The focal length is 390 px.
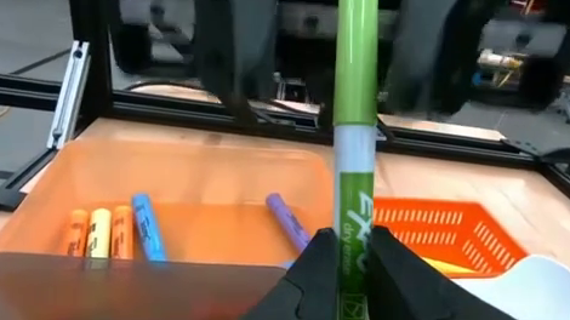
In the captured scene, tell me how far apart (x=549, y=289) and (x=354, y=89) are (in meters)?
0.29

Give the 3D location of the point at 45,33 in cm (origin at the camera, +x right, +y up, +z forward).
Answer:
(-207.5, 109.6, 356.2)

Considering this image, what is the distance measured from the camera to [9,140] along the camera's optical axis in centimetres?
207.9

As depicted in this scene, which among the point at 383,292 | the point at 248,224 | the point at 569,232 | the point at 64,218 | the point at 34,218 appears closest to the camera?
the point at 383,292

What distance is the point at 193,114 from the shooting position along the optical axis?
23.59 inches

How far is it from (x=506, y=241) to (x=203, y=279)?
0.923ft

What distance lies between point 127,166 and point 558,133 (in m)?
3.82

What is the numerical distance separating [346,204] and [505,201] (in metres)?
0.52

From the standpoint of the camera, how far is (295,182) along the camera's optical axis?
0.45 m

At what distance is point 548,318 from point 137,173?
39.3 cm

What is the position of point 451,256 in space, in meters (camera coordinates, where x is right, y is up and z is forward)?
(0.175, -0.101, 0.398)

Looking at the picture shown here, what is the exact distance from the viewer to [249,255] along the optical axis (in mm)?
368

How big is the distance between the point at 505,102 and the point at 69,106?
0.51 m

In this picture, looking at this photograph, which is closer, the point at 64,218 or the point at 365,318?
the point at 365,318

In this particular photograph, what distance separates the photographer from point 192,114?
0.60 m

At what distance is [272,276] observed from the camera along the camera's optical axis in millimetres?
246

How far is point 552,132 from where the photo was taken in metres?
3.27

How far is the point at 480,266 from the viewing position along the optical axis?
0.37 meters

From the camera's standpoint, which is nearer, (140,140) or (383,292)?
(383,292)

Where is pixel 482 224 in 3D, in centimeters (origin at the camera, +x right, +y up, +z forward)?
(20.3, -6.7, 38.9)

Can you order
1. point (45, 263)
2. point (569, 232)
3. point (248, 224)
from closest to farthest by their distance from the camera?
point (45, 263) < point (248, 224) < point (569, 232)

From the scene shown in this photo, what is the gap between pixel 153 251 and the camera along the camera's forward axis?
336mm

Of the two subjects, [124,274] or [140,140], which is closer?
[124,274]
